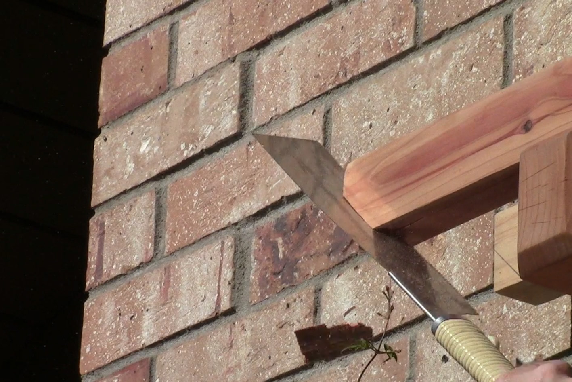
pixel (566, 89) or the plant stem @ (374, 356) nearer to camera
Return JSON. -> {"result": "pixel (566, 89)"}
What's the z-distance of the dark red brick @ (296, 250) from the camera? Report lengths in metres. Return JSON. -> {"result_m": 2.12}
Quick check: how far is the red brick @ (512, 336) from the plant stem @ (374, 356)? Report lengths in metres. Return JSON. -> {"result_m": 0.14}
Estimate, in the real 3D scene, the distance from the dark red brick @ (296, 250) to pixel (244, 74). Report lengths in metres. Return JSON. -> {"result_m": 0.25}
Am I right that pixel (244, 74) is closer to the camera than pixel (535, 227), or not? Return JSON. -> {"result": false}
Depth to the red brick @ (512, 336), please. Report lengths in metres. Return JSON. -> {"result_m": 1.88}
